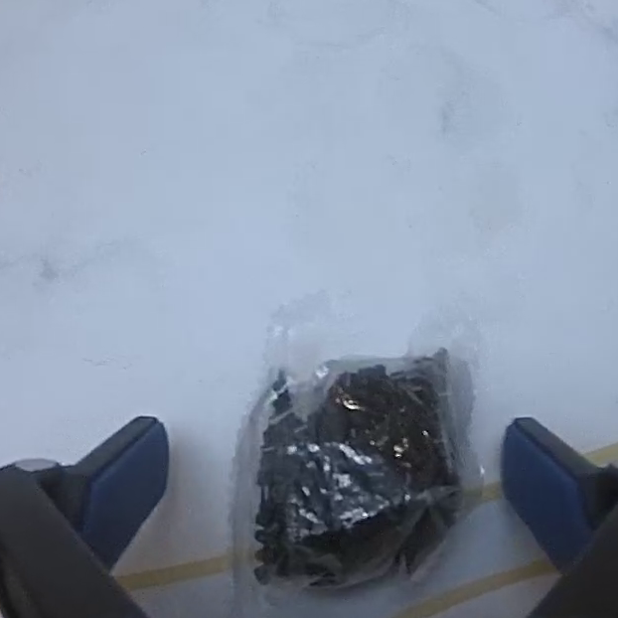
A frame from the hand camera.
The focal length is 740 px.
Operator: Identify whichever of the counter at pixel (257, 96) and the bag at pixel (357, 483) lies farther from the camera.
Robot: The counter.
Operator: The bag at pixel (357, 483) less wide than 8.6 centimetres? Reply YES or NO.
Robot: YES.
